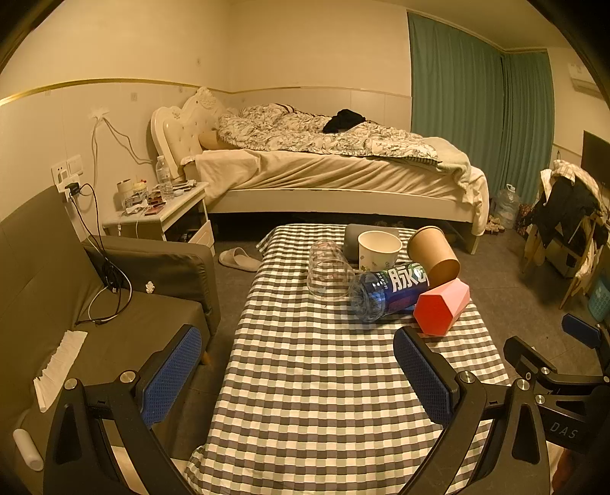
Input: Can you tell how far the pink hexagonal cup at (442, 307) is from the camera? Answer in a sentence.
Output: Relative to the camera, the pink hexagonal cup at (442, 307) sits at a depth of 26.6 cm.
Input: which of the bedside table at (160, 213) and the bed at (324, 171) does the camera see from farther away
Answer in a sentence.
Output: Between the bedside table at (160, 213) and the bed at (324, 171), the more distant from the lens is the bed.
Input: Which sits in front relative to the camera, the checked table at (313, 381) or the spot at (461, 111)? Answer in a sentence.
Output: Of the checked table at (313, 381) and the spot at (461, 111), the camera is closer to the checked table at (313, 381).
